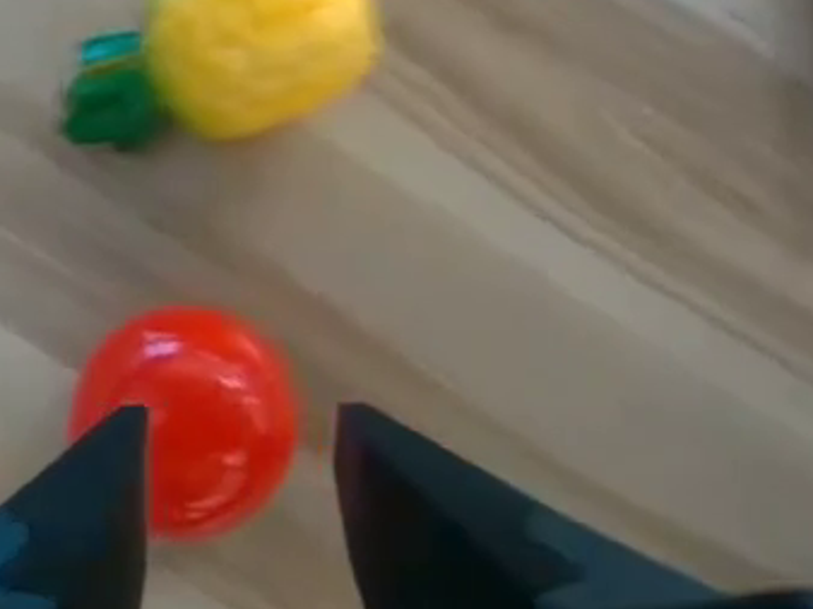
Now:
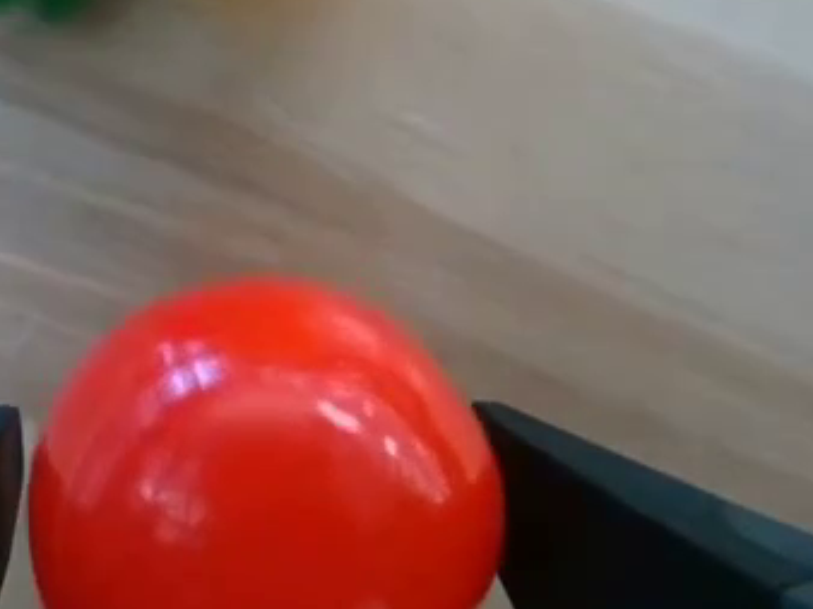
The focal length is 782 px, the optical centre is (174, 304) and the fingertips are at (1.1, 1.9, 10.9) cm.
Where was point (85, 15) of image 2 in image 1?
[141, 150]
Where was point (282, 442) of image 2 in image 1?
[201, 383]
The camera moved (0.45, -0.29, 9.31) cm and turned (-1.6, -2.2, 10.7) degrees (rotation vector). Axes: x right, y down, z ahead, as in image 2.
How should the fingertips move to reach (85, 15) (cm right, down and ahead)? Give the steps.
Same point in image 1: (141, 150)
Lens distortion: small
With the camera's turn undone = (141, 150) rotated by (1.6, 2.2, -10.7) degrees = (141, 134)
Disparity in y = 134 - 15 = 119 px
Pixels from centre = 134 - 304 = -170 px
Depth = (focal length * move down - pixels from centre * move ahead) / disparity = (782 * (-0.29) - (-170) * 9.31) / 119 = (-226.78 - (-1582.7)) / 119 = 1355.92 / 119 = 11.4 cm
Right of the camera = (x - centre x) * depth / focal length = (85 - 174) * 11.4 / 782 = -1.3 cm
Down from the camera = (y - centre y) * depth / focal length = (15 - 304) * 11.4 / 782 = -4.2 cm
Offset = (right, down, depth) - fingertips = (-1.3, -4.2, 11.4) - (1.1, 1.9, 10.9) = (-2.4, -6.1, 0.5) cm
Would closing now pinch that exact spot? no
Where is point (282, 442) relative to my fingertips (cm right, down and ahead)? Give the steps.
Same point in image 1: (201, 383)
Lens distortion: small
With the camera's turn undone = (201, 383) rotated by (1.6, 2.2, -10.7) degrees = (243, 352)
Disparity in y = 352 - 442 = -90 px
Pixels from centre = 352 - 304 = 48 px
Depth = (focal length * move down - pixels from centre * move ahead) / disparity = (782 * (-0.29) - 48 * 9.31) / (-90) = (-226.78 - 446.88) / (-90) = -673.66 / (-90) = 7.5 cm
Right of the camera = (x - centre x) * depth / focal length = (282 - 174) * 7.5 / 782 = 1.0 cm
Down from the camera = (y - centre y) * depth / focal length = (442 - 304) * 7.5 / 782 = 1.3 cm
Offset = (right, down, depth) - fingertips = (1.0, 1.3, 7.5) - (1.1, 1.9, 10.9) = (-0.1, -0.6, -3.4) cm
Would closing now pinch that exact spot? maybe
